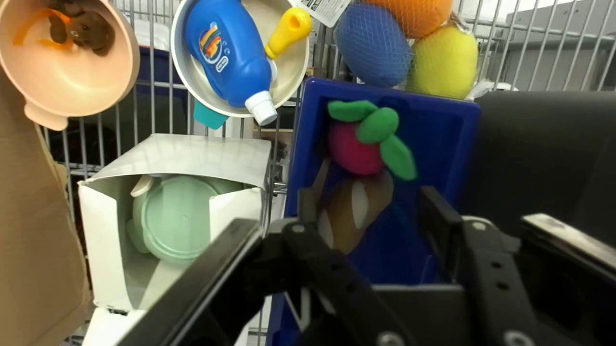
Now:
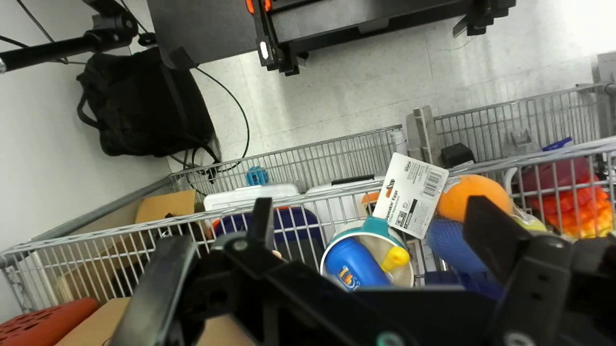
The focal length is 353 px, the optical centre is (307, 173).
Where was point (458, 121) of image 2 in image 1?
hidden
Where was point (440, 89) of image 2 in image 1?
out of view
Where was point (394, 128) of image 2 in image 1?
hidden
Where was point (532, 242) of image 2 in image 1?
on the gripper
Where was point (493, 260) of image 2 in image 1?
on the gripper
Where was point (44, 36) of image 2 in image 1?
out of view
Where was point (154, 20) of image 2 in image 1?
out of view
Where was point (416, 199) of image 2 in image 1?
out of view
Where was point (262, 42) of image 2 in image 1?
out of view
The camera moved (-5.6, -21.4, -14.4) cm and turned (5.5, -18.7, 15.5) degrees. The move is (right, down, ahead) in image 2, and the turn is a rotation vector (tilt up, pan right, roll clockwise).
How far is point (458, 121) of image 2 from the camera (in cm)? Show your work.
Match in image 1: hidden, so can't triangulate
Depth ≈ 107.4 cm
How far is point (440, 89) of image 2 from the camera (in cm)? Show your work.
Match in image 1: out of view, so can't triangulate
Depth ≈ 112.0 cm
